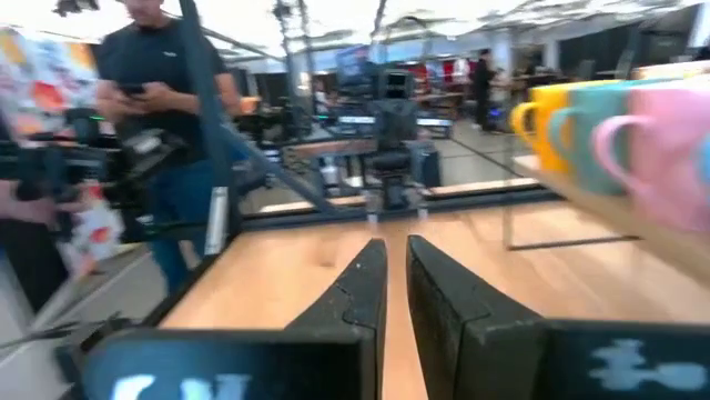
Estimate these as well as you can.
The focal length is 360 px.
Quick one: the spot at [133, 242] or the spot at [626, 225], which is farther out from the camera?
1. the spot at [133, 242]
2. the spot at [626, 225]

1. the spot at [133, 242]

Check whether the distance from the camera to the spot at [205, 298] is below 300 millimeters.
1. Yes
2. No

2. No

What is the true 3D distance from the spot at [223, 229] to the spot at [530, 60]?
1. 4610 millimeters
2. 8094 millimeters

1. 4610 millimeters

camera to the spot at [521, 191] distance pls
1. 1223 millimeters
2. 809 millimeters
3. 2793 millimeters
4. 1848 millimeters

2. 809 millimeters

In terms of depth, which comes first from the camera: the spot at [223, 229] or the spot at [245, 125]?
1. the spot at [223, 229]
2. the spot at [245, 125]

1. the spot at [223, 229]

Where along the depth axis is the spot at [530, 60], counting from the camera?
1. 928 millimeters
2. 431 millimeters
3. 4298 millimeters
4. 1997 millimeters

3. 4298 millimeters

